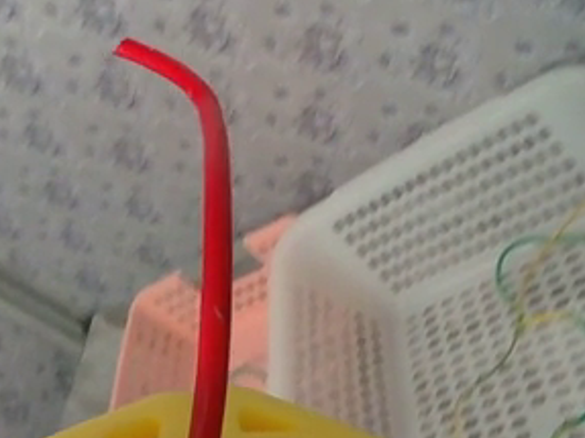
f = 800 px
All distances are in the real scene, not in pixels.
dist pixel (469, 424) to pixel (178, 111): 33.5 centimetres
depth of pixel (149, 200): 79.6 centimetres
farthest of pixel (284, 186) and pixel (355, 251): pixel (284, 186)
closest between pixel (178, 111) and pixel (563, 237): pixel (563, 237)
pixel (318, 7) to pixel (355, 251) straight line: 18.4 centimetres
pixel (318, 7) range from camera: 57.1 centimetres
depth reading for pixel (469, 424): 55.3 centimetres
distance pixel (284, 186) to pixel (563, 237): 26.5 centimetres
